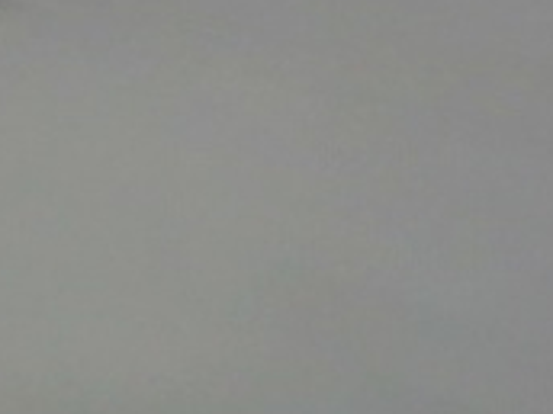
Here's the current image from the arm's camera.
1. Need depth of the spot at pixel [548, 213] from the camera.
I'd estimate 23.4 centimeters.
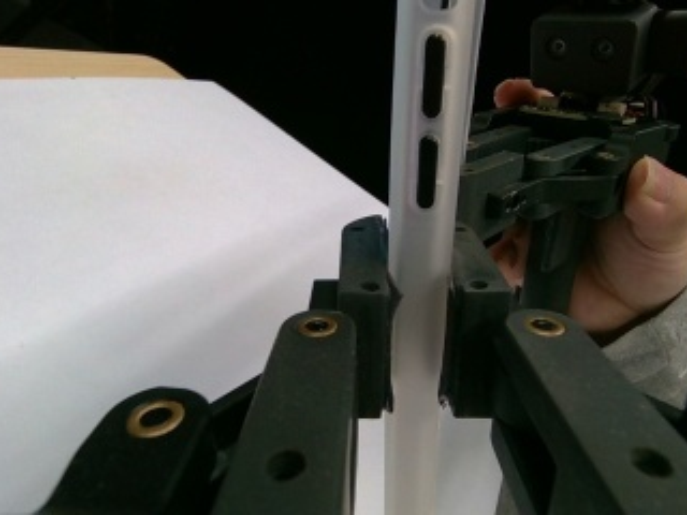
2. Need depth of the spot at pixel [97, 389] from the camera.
I'd estimate 24.0 centimeters.
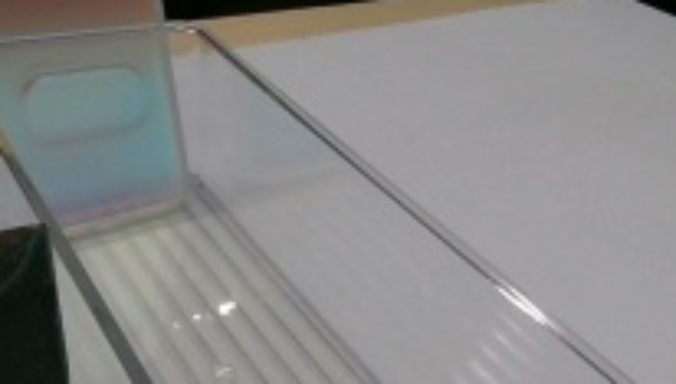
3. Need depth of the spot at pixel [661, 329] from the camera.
I'd estimate 29.7 centimeters.
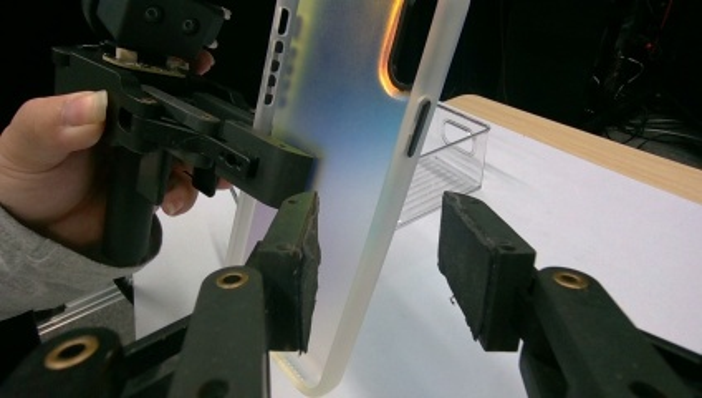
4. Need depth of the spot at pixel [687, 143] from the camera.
I'd estimate 150.1 centimeters.
